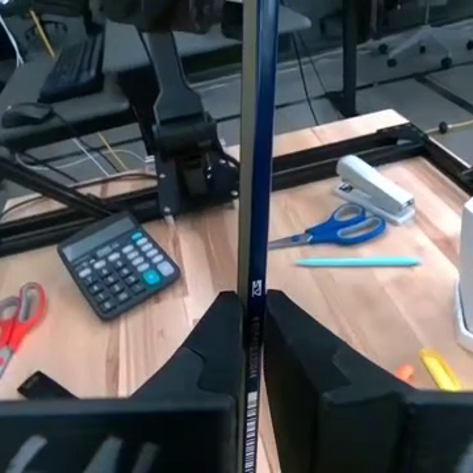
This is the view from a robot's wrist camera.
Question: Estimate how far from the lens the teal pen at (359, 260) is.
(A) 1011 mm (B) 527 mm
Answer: (B)

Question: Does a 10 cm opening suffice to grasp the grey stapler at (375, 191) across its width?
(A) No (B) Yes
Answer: (B)

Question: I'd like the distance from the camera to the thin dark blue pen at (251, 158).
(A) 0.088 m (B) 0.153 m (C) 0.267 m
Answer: (A)

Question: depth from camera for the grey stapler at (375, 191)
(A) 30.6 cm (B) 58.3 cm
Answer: (B)

